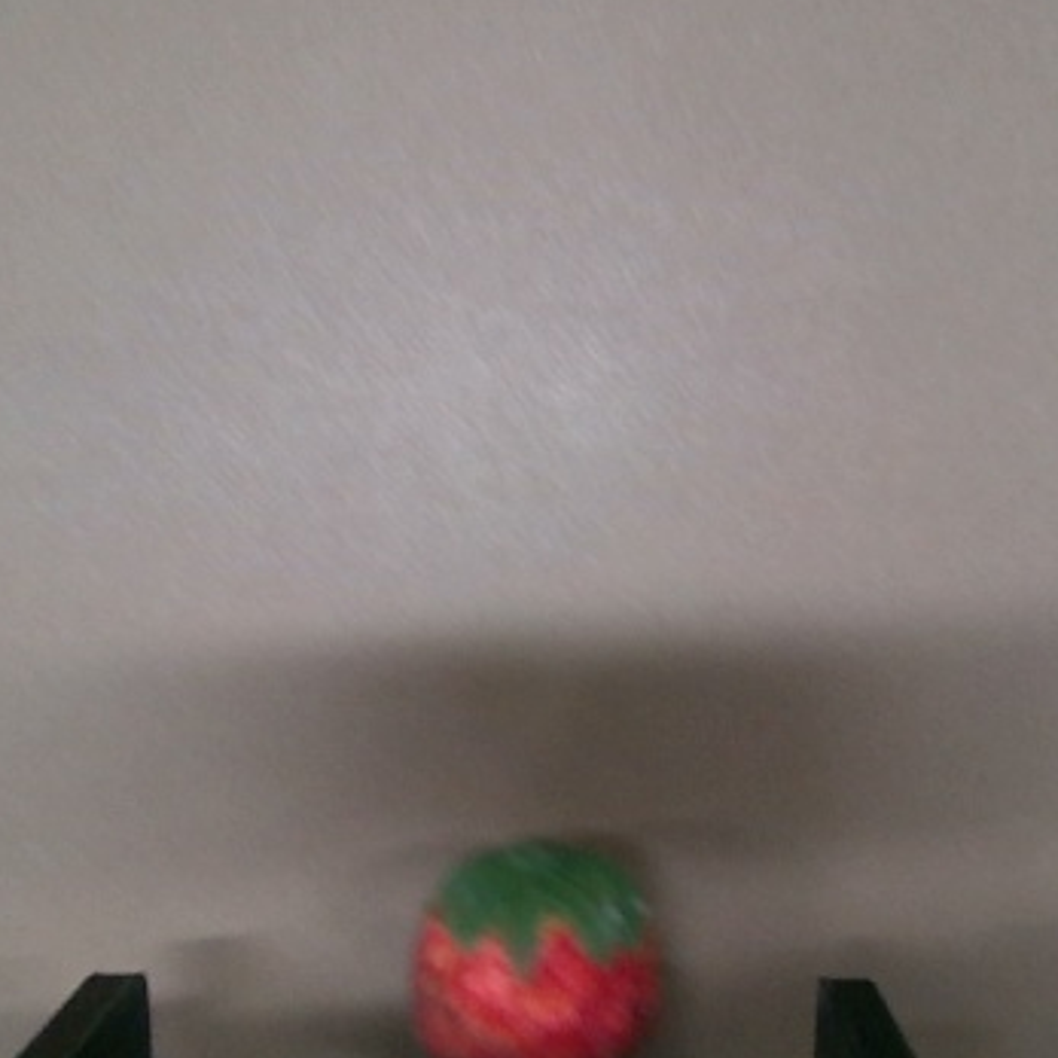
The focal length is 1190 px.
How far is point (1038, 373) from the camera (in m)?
0.164
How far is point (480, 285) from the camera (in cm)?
16.5
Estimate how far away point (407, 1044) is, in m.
0.168
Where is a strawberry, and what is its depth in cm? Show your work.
Location: (538, 946)
Opposite edges: (416, 980), (657, 980)
Apparent span = 657 - 416 = 241 px
Real span ~ 3.1 cm
Depth = focal length * real span / apparent span = 1190 * 3.1 / 241 = 15.3 cm
